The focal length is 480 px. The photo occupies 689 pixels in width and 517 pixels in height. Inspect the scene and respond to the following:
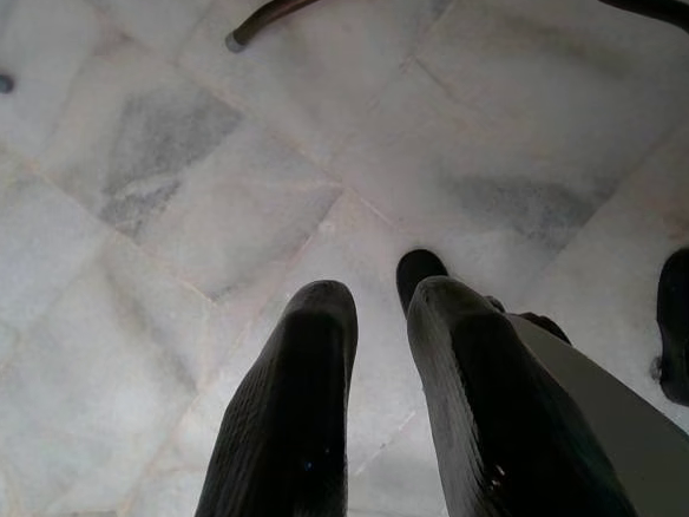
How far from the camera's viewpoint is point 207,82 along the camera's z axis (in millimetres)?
697

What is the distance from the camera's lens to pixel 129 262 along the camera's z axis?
0.723m

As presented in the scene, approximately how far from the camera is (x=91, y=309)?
2.411ft

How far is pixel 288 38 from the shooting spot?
67.6cm

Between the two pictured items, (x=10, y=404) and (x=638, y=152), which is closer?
(x=638, y=152)

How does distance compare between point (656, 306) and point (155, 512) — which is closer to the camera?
point (656, 306)

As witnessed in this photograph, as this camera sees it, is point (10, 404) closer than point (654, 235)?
No

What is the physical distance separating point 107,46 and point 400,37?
438mm

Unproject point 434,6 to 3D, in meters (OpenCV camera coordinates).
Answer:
(0.122, -0.340, 0.648)

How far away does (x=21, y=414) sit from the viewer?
758 millimetres

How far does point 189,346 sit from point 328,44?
477 mm

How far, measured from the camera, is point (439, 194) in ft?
2.139

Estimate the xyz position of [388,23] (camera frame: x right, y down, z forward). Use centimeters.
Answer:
(6.0, -32.1, 65.6)

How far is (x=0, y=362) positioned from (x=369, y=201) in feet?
2.102

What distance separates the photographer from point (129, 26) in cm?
71.6

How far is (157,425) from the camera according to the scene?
0.722 meters

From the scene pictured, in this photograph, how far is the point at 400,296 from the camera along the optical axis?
64.5cm

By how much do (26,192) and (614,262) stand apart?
86.6 cm

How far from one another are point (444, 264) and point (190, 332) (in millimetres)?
380

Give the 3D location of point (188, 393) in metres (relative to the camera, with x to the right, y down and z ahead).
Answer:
(-0.233, 0.201, 0.712)

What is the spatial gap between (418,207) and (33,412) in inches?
26.66
